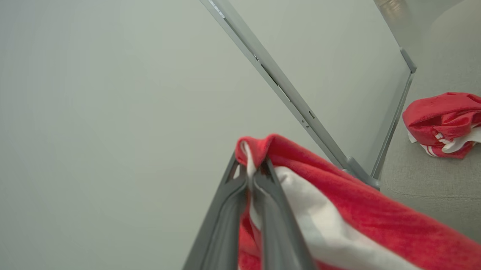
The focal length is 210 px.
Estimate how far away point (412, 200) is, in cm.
44.7
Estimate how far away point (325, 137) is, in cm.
78.5
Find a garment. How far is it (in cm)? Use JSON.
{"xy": [451, 120], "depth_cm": 37.4}
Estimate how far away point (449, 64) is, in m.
0.622
